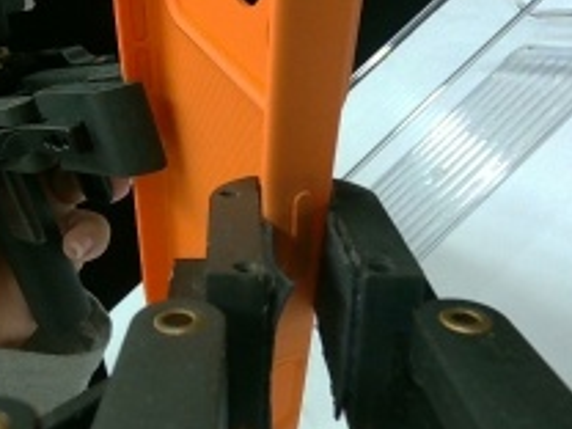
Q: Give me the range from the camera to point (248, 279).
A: That's 7 cm.
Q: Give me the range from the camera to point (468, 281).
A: That's 32 cm.
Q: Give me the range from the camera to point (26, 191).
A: That's 21 cm.
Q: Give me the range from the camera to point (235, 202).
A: That's 9 cm.
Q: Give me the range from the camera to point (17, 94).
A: That's 21 cm.
